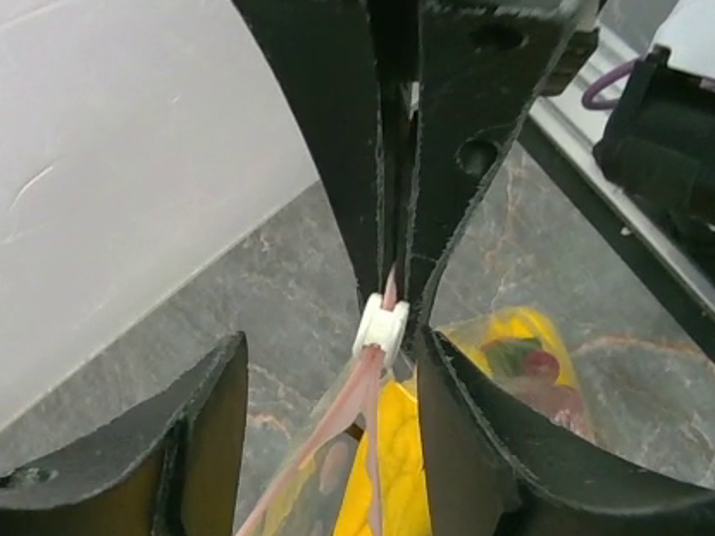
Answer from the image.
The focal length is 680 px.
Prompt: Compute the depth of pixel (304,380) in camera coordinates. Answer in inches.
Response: 21.8 in

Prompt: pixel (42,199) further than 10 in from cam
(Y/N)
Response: Y

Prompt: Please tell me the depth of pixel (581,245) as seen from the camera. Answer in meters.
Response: 0.484 m

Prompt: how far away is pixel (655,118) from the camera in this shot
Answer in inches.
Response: 13.3 in

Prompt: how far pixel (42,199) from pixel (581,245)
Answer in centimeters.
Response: 45.4 cm

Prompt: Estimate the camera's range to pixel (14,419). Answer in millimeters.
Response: 718 mm

